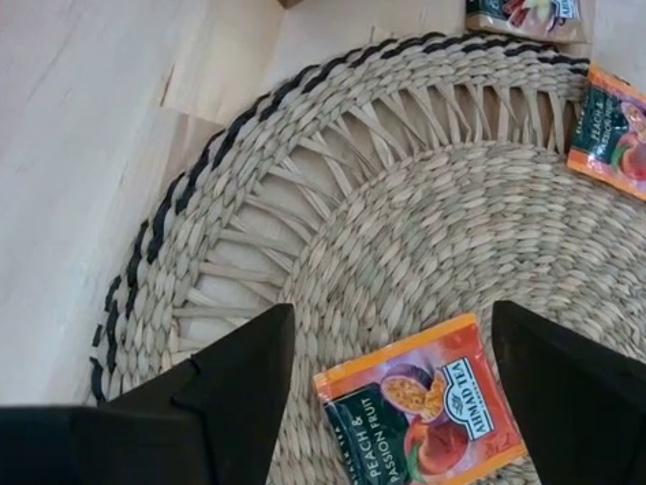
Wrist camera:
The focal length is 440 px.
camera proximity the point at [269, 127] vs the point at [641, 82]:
The point at [269, 127].
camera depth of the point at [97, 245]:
18cm.
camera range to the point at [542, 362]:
8cm.
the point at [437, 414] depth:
18cm.
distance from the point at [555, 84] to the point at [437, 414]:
19cm.
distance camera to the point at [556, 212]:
22cm.
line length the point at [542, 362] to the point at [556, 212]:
16cm.
